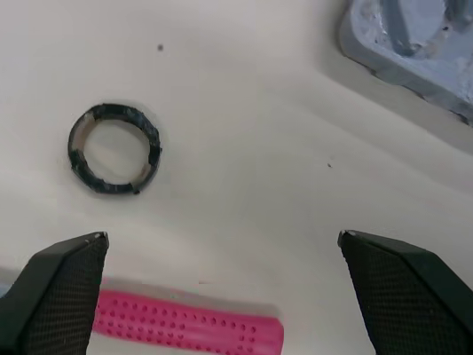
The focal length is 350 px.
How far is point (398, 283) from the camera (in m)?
0.073
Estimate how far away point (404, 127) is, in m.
0.168
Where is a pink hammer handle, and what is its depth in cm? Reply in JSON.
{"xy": [182, 324], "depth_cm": 16.2}
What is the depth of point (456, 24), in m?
0.159
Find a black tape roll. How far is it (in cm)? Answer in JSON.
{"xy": [114, 149], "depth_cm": 17.0}
